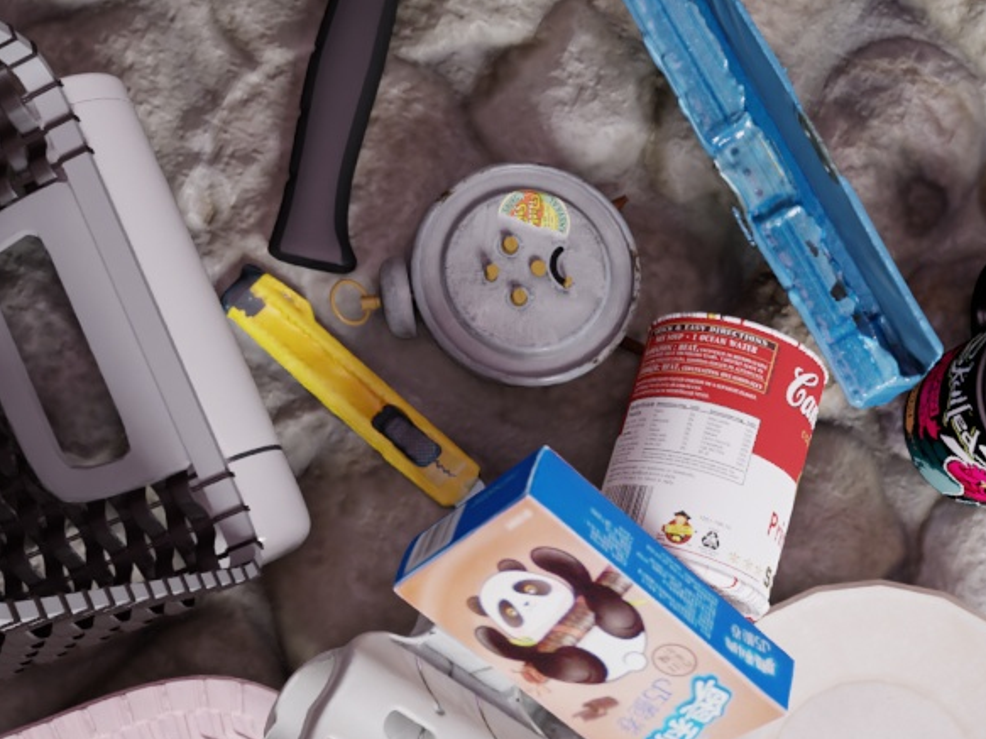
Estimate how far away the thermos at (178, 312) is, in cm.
68.3
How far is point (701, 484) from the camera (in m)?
0.66
